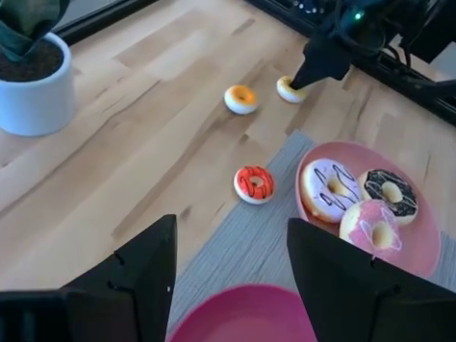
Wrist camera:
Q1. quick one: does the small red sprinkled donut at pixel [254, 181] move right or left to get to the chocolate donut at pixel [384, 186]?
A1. right

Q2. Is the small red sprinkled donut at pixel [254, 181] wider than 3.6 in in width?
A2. no

